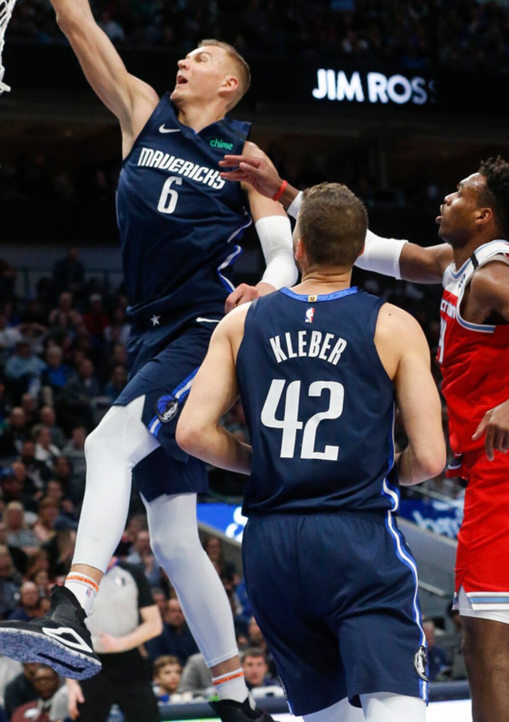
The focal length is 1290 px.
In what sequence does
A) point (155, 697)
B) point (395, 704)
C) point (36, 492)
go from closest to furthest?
point (395, 704) → point (155, 697) → point (36, 492)

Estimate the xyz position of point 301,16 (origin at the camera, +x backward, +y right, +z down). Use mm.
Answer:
(-21886, 793, -5877)

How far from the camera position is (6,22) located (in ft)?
17.1

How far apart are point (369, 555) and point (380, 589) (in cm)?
10

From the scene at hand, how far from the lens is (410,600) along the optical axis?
3.84m

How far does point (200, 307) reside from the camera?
514 centimetres

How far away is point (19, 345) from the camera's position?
52.5ft

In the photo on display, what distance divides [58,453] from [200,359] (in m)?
9.40

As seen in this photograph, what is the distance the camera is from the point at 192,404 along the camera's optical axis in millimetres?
3946

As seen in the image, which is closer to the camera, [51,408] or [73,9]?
[73,9]

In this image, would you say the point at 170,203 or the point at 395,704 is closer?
the point at 395,704

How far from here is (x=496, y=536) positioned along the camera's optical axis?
15.6 feet

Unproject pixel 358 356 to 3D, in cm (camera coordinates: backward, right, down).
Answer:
(-386, 31, -1)

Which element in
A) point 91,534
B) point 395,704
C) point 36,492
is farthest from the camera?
point 36,492

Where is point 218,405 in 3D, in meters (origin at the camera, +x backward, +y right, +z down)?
(-3.93, -0.11, 0.13)

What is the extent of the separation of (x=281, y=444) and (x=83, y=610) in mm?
1069

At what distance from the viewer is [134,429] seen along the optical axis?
4814 mm

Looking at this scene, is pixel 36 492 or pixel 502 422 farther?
pixel 36 492

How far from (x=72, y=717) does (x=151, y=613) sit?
2.65 ft

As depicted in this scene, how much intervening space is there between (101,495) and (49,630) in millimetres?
627

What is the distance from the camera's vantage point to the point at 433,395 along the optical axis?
3.87 m

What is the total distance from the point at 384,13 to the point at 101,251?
22.3ft

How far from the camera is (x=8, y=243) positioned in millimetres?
19591
